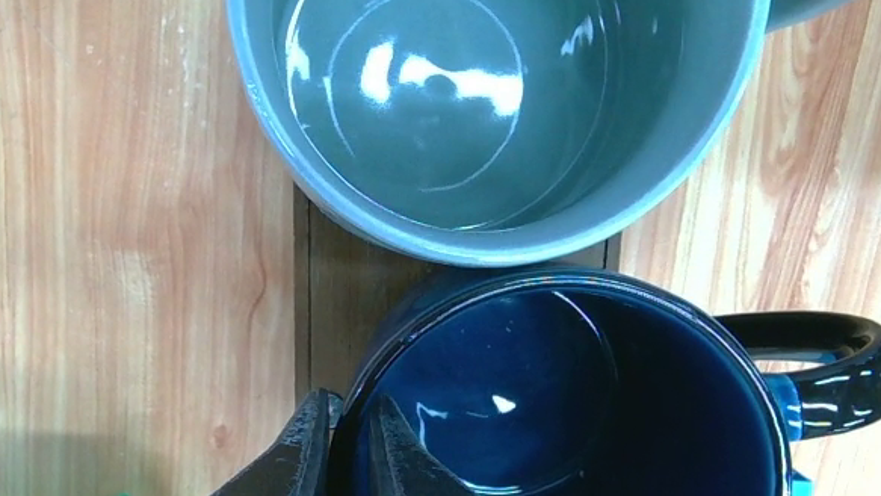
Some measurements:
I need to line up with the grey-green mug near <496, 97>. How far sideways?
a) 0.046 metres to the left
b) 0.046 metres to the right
b) 0.046 metres to the right

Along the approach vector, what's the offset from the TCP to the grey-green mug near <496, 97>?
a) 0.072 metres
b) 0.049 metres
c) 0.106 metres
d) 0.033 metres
c) 0.106 metres

